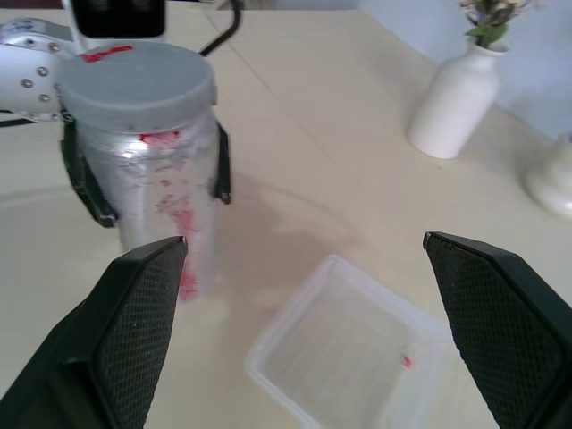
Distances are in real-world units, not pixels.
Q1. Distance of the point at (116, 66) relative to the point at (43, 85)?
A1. Roughly 12.4 centimeters.

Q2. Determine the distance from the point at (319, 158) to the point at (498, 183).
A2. Roughly 24.1 centimeters.

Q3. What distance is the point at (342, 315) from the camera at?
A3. Roughly 29.0 centimeters.

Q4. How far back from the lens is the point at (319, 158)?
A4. Roughly 42.9 centimeters.

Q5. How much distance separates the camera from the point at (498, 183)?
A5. Roughly 46.0 centimeters.

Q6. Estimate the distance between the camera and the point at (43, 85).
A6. Roughly 20.5 centimeters.

